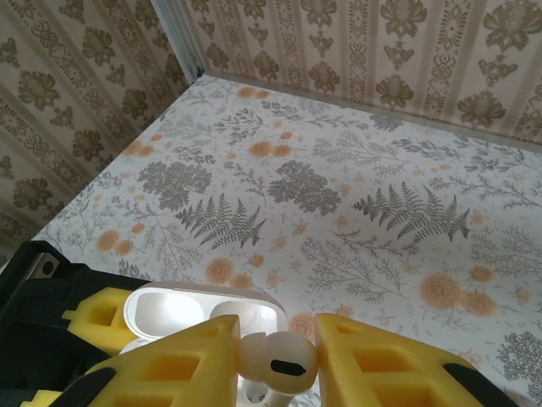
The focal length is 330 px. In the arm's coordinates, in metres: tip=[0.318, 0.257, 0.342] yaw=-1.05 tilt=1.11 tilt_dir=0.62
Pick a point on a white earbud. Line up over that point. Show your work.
White earbud: at (275, 360)
Going straight down, the gripper lands at: (277, 329)
Gap right in the picture ≈ 0.001 m
Gap up in the picture ≈ -0.010 m
Picture right, in the arm's axes = (cos(yaw), sin(yaw)) = (cos(-1.05), sin(-1.05)) = (0.498, -0.867)
Picture up, in the arm's axes = (-sin(yaw), cos(yaw)) = (0.867, 0.498)
Move = gap right × picture right + gap up × picture up = 0.001 × (0.498, -0.867) + (-0.010) × (0.867, 0.498) = (-0.008, -0.006) m
Target = tip + move = (0.318, 0.257) + (-0.008, -0.006) = (0.310, 0.251) m
Distance to move = √((-0.008)² + (-0.006)²) = 0.010 m
Already lined up (within 0.02 m)? 0.010 < 0.02, so yes
